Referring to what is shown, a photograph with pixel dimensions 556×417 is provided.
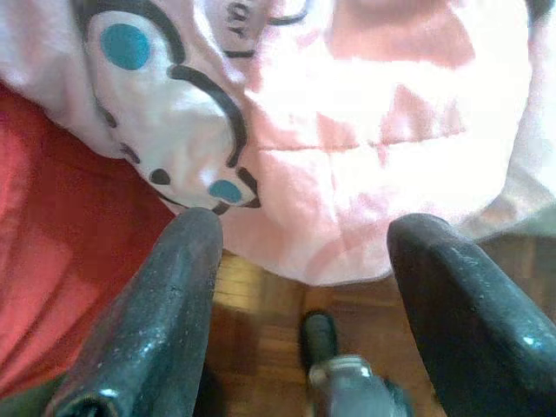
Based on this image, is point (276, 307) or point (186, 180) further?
point (276, 307)

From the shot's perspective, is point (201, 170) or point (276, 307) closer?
point (201, 170)

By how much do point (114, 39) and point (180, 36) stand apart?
0.033 meters

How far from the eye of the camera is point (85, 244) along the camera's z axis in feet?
0.898

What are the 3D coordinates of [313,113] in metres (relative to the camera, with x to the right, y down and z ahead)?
(0.015, -0.041, 0.153)

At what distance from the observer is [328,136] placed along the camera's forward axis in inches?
6.06

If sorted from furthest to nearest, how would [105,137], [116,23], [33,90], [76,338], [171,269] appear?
[76,338]
[105,137]
[33,90]
[116,23]
[171,269]

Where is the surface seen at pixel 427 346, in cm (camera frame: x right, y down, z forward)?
(3.4, 3.2, 7.9)

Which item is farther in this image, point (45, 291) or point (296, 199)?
point (45, 291)

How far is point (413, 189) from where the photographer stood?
0.165 meters

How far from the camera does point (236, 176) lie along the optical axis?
19.8cm

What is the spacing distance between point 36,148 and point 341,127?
0.178 meters

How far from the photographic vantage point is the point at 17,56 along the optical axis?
0.573 feet

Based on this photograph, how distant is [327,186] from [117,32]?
12.1 cm

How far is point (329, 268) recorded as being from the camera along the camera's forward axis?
0.196 m

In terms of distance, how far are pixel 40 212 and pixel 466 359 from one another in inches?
9.62

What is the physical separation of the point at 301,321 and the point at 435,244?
0.635 meters

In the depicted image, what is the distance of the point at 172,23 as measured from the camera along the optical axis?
0.159 meters

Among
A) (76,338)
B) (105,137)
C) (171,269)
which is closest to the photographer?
(171,269)

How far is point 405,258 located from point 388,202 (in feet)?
0.254

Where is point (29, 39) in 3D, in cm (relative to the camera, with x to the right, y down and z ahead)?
(-12.2, -8.2, 17.1)

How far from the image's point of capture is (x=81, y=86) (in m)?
0.190

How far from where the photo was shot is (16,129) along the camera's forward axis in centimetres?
18.7
